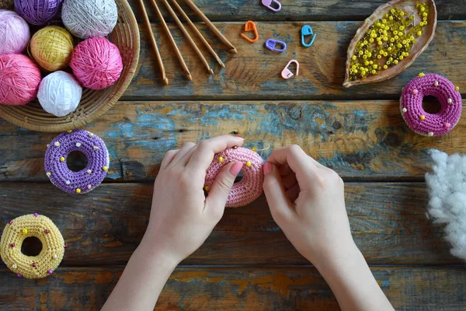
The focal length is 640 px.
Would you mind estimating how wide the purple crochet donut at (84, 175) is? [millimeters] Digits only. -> 72
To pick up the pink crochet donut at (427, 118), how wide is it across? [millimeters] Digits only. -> 70
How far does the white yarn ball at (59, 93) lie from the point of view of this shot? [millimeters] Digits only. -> 691
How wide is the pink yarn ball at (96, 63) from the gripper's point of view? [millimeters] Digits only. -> 58
